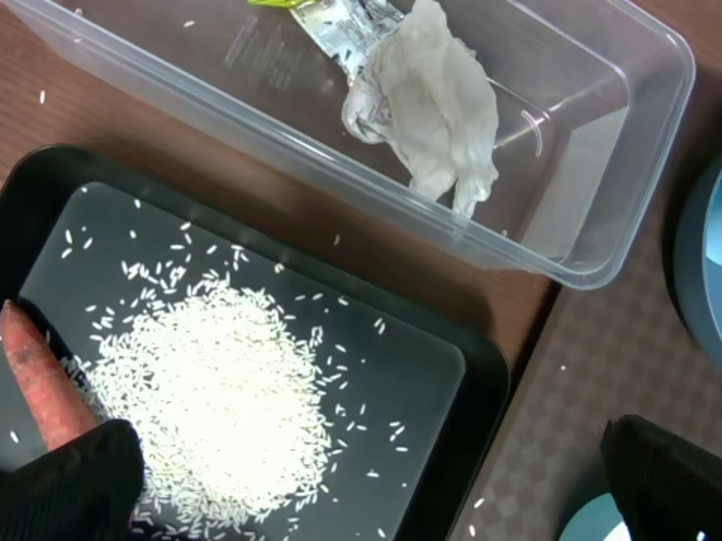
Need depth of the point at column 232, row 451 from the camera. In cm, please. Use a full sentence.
The camera sees the point at column 232, row 451 at a depth of 27.5 cm.
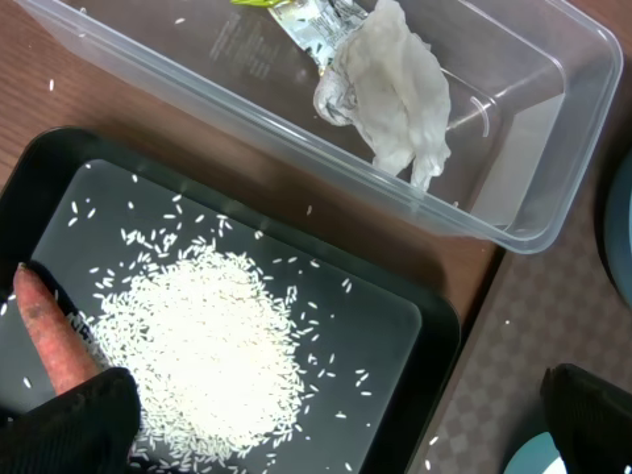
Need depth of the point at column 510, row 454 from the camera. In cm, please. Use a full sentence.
The camera sees the point at column 510, row 454 at a depth of 30.3 cm.
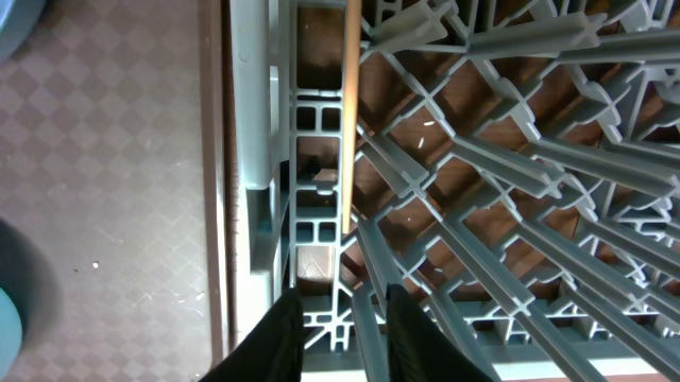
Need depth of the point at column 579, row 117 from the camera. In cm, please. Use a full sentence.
The camera sees the point at column 579, row 117 at a depth of 20.0 cm.
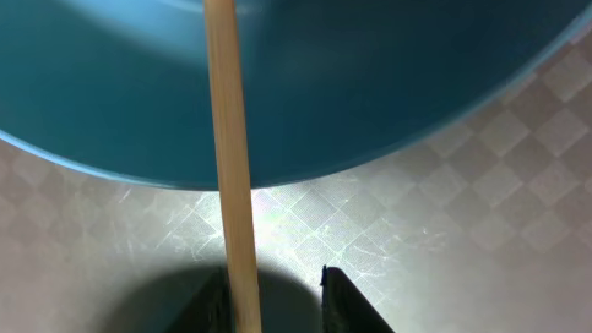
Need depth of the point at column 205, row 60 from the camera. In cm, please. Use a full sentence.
The camera sees the point at column 205, row 60 at a depth of 12.3 cm.
